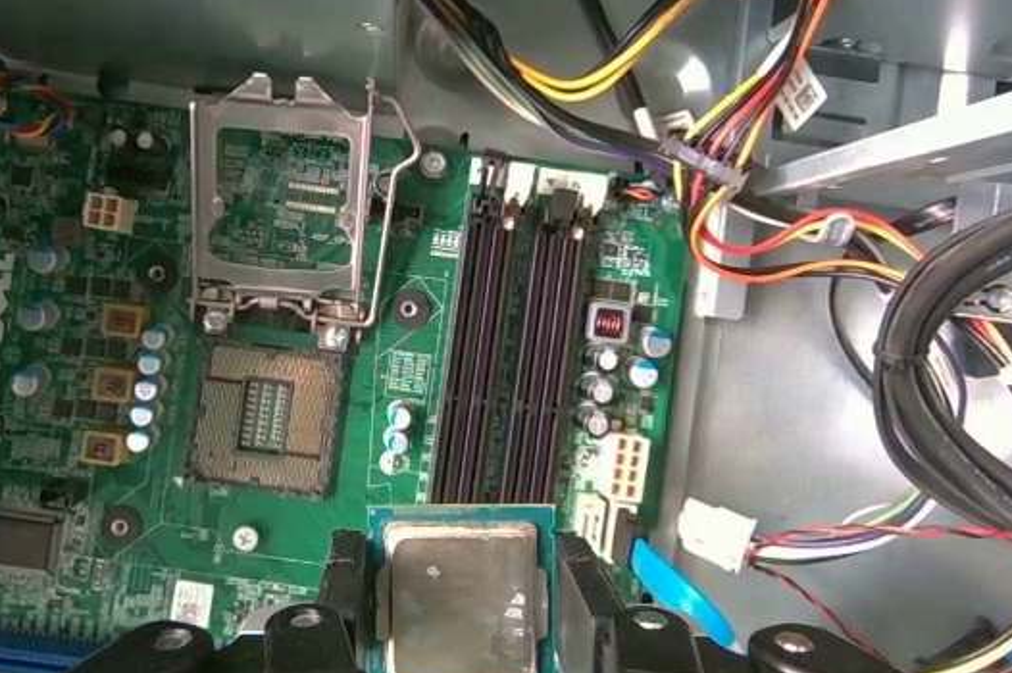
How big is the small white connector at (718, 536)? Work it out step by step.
Real size ≈ 2.0 cm
Opposite edges: (678, 522), (747, 547)
Size in the image = √((747 − 678)² + (547 − 522)²) = 73 px
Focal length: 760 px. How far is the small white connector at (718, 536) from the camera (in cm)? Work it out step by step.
Distance from the camera = focal length × real size ÷ size in the image = 760 × 2.0 ÷ 73 = 20.8 cm
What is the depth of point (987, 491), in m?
0.183
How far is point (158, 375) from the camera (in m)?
0.217
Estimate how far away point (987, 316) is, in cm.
18.3
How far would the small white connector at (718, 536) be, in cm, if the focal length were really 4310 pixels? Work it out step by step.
Distance from the camera = focal length × real size ÷ size in the image = 4310 × 2.0 ÷ 73 = 118.1 cm
